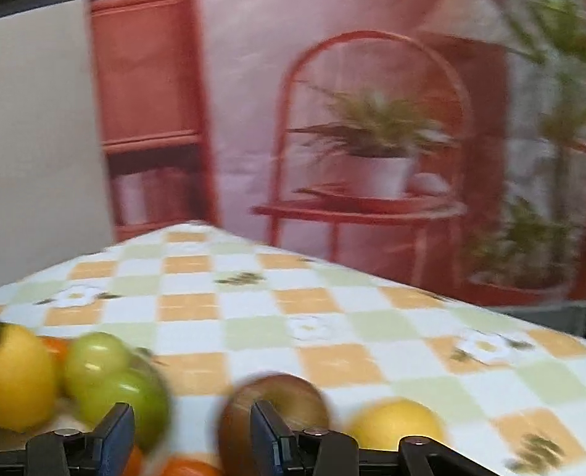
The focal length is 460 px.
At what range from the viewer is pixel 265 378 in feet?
0.721

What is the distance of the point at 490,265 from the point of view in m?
1.017

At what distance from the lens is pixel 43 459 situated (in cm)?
7.1

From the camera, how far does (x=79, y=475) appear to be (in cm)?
8.3

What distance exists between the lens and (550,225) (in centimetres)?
100.8

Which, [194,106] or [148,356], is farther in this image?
[194,106]

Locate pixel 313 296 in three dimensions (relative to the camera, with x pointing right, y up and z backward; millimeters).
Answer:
(20, -56, -444)

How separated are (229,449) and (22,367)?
12.9cm

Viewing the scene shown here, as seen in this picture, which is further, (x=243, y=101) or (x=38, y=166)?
(x=38, y=166)

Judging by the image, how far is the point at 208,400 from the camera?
0.285m

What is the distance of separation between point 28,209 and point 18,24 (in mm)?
518

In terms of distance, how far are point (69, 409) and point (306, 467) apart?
224 mm

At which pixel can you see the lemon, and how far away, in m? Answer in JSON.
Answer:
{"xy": [16, 380], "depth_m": 0.213}

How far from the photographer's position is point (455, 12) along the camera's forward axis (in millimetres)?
829

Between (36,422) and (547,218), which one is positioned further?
(547,218)

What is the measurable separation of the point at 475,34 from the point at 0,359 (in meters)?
0.982

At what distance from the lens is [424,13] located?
2.699ft

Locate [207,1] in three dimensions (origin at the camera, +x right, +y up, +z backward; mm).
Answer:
(-132, 437, -756)

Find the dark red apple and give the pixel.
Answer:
(275, 409)
